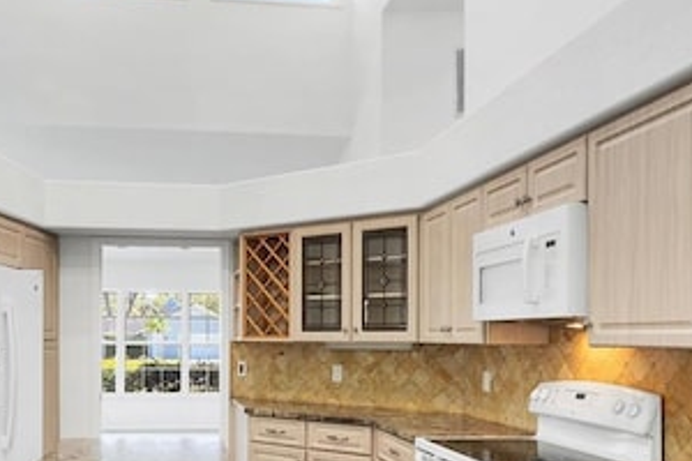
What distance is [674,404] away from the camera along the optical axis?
262cm

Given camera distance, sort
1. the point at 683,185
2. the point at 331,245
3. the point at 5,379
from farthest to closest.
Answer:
the point at 331,245 > the point at 5,379 > the point at 683,185

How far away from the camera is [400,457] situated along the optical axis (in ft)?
11.6

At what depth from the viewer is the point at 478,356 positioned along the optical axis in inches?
163

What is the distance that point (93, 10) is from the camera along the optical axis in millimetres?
5138

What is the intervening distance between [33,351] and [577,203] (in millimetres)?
3067

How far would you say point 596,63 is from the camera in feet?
8.42

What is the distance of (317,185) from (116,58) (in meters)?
1.88

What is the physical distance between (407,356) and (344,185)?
1138 millimetres

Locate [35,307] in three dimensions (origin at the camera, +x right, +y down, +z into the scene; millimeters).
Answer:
(-1904, 468, 4113)

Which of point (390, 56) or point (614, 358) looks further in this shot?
point (390, 56)

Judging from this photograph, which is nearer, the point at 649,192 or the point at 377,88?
the point at 649,192

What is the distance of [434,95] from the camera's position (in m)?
5.28

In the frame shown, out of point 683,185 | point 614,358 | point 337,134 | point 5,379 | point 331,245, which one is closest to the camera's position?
point 683,185

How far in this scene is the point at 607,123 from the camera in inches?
103

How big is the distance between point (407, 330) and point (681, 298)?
2.10 metres

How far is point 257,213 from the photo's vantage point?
4.86 metres

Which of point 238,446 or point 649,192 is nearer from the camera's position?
point 649,192

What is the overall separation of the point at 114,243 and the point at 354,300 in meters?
2.10

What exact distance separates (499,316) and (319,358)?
79.5 inches

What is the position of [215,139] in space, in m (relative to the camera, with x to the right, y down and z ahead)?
(-1.03, -0.69, 5.53)

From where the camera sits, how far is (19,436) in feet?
12.3

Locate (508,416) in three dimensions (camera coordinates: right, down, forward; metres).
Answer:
(0.82, 0.97, 3.79)
